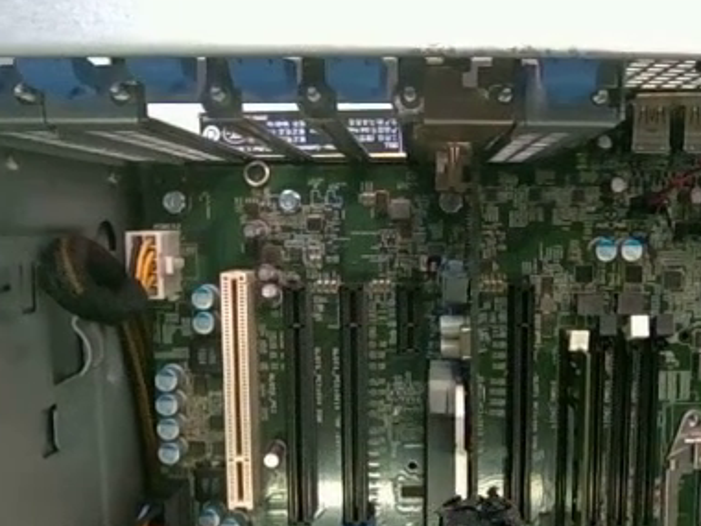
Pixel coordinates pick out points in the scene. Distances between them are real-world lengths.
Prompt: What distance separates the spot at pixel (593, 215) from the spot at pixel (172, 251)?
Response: 15.2 cm

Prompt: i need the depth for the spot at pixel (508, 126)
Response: 16.2 cm

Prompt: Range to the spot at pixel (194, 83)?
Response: 15.6 cm

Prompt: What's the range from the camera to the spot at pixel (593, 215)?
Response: 26.0 cm

